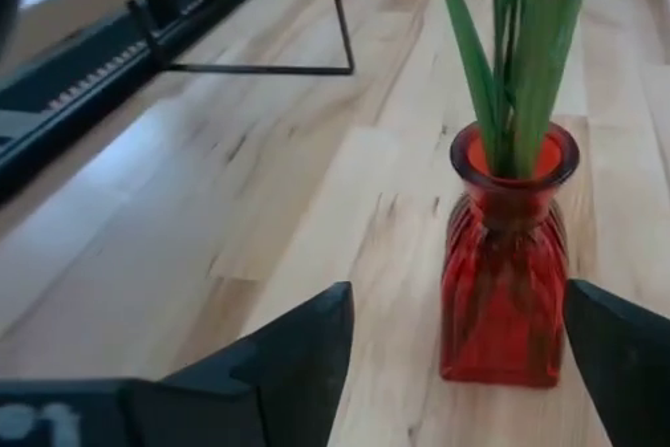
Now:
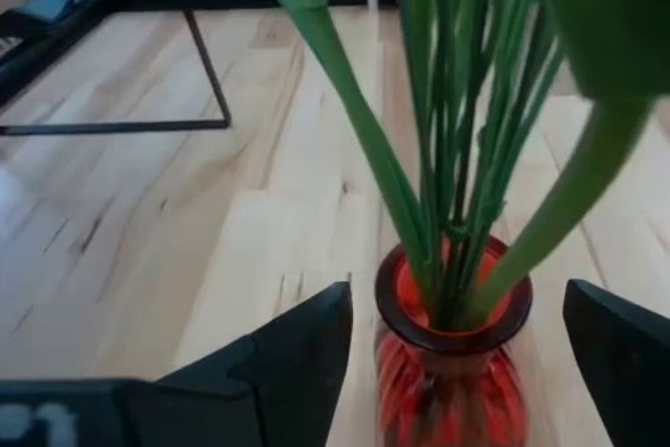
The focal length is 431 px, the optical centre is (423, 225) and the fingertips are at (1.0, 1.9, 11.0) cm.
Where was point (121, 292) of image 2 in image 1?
[254, 192]
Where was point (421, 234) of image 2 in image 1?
[491, 106]
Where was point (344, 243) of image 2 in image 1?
[437, 173]
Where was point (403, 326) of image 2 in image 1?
[471, 174]
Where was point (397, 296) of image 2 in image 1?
[469, 161]
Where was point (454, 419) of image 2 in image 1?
[502, 292]
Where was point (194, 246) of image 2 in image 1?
[311, 166]
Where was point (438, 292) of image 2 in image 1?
[499, 153]
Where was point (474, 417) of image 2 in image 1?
[520, 293]
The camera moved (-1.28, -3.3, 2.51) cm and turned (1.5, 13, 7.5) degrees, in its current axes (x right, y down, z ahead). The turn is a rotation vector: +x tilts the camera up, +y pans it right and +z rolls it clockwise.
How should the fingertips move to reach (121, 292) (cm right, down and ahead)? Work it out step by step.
Same point in image 1: (254, 192)
Lens distortion: small
Corrected for the turn = (254, 192) rotated by (-1.5, -13, -7.5) degrees = (126, 232)
Shift in y = 232 − 292 = -60 px
Pixels from centre = 232 − 225 = 7 px
Depth = (focal length × move down − pixels from centre × move ahead) / shift = (431 × (-3.3) − 7 × 2.51) / (-60) = (-1422.3 − 17.57) / (-60) = -1439.87 / (-60) = 24.0 cm
Right of the camera ≈ -17.0 cm
Down from the camera ≈ 3.8 cm
Offset = (right, down, depth) − fingertips = (-17.0, 3.8, 24.0) − (1.0, 1.9, 11.0) = (-18.0, 1.9, 13.0) cm
Between the fingers? no
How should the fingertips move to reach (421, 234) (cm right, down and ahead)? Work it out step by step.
Same point in image 1: (491, 106)
Lens distortion: small
Corrected for the turn = (491, 106) rotated by (-1.5, -13, -7.5) degrees = (378, 117)
Shift in y = 117 − 234 = -117 px
Pixels from centre = 117 − 225 = -108 px
Depth = (focal length × move down − pixels from centre × move ahead) / shift = (431 × (-3.3) − (-108) × 2.51) / (-117) = (-1422.3 − (-271.08)) / (-117) = -1151.22 / (-117) = 9.8 cm
Right of the camera = (x − centre x) × depth / focal length = (421 − 423) × 9.8 / 431 = 0.0 cm
Down from the camera = (y − centre y) × depth / focal length = (234 − 225) × 9.8 / 431 = 0.2 cm
Offset = (right, down, depth) − fingertips = (0.0, 0.2, 9.8) − (1.0, 1.9, 11.0) = (-1.0, -1.7, -1.2) cm
Between the fingers? no
